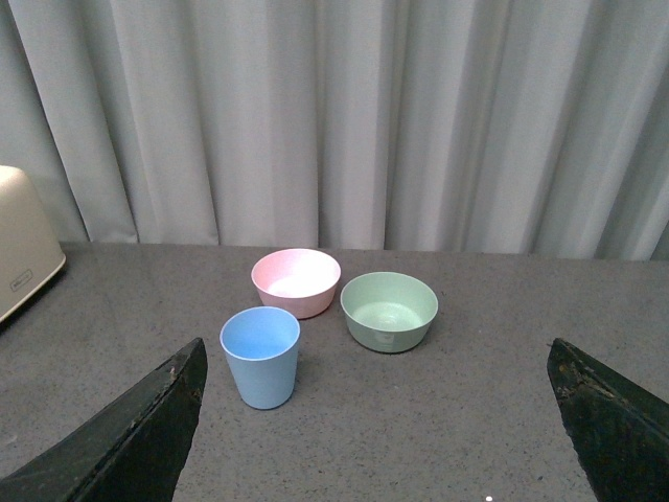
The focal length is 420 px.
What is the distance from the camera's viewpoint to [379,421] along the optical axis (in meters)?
0.41

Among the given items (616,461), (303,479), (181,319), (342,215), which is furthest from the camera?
(342,215)

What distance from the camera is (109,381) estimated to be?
45.9 cm

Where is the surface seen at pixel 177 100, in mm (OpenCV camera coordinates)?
(-222, -219, 583)

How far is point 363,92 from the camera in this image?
585 millimetres

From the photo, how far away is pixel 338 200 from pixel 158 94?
0.30m

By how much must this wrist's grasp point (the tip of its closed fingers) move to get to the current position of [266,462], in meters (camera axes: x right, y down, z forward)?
(-0.070, 0.165, 0.275)

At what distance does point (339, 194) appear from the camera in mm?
680

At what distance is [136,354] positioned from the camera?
0.50 meters

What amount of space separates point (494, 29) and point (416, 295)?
1.261 ft

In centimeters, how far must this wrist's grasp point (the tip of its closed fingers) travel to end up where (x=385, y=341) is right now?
39.1

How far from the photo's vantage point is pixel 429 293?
529 millimetres

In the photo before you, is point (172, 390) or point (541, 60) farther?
point (541, 60)

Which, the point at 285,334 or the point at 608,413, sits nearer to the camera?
the point at 608,413

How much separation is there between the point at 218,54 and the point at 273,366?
43.1 cm

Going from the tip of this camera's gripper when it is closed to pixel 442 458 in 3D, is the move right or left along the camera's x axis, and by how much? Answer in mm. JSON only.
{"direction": "right", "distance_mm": 91}

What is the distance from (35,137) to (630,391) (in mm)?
768

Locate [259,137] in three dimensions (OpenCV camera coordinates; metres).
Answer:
(-0.110, -0.174, 0.610)

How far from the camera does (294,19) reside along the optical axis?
53.3 centimetres

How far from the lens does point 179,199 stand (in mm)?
670

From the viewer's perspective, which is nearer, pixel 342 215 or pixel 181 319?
pixel 181 319

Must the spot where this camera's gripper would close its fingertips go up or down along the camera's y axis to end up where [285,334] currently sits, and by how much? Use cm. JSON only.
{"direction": "down", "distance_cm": 5.9}

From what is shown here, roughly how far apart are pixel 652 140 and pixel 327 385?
613 mm

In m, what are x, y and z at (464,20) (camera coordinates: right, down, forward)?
(0.170, -0.310, 0.543)

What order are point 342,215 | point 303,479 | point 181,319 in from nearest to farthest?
point 303,479
point 181,319
point 342,215

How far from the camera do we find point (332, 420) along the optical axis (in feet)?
1.36

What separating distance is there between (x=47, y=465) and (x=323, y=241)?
0.68m
